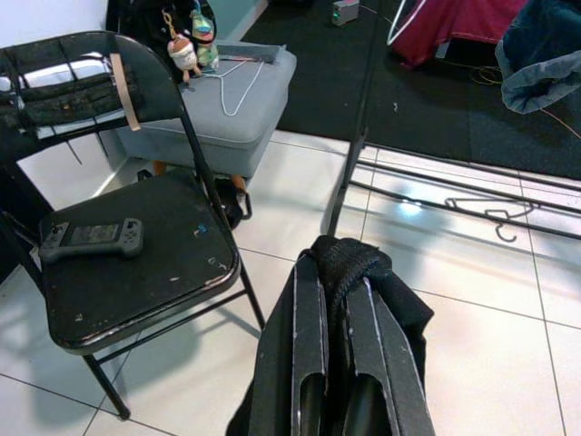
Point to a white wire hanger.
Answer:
(238, 84)

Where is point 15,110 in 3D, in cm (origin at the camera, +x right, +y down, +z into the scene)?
(-47.2, -18.2, 62.1)

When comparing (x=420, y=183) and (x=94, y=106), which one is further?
(x=420, y=183)

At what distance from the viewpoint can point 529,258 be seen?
1.14m

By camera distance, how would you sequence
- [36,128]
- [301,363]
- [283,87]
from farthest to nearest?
1. [283,87]
2. [36,128]
3. [301,363]

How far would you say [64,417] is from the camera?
84.6cm

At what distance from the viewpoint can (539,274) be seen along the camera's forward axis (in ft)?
3.64

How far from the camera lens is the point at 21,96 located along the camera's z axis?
617 mm

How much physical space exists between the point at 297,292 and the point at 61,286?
76.5 cm

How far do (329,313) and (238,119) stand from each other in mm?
996

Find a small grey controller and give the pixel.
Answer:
(92, 238)

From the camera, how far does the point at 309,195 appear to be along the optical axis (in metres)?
1.28

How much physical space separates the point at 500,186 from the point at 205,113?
1.03 m

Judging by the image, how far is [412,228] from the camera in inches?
47.81

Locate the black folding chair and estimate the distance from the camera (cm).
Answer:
[137,263], 73.3 cm

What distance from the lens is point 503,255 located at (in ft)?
3.75

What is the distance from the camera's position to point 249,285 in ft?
2.98

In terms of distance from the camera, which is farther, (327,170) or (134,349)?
(327,170)

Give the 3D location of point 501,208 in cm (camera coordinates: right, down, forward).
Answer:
(70.9, -2.9, 123.6)

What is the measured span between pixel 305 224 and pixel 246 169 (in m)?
0.27
